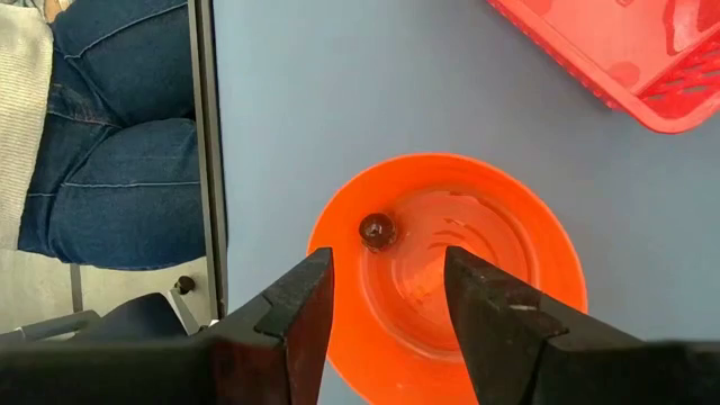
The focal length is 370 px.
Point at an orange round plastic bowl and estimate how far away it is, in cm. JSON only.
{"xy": [453, 203], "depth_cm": 18.6}
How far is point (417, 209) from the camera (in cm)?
19.4
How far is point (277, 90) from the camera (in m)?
0.229
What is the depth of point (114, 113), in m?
0.479
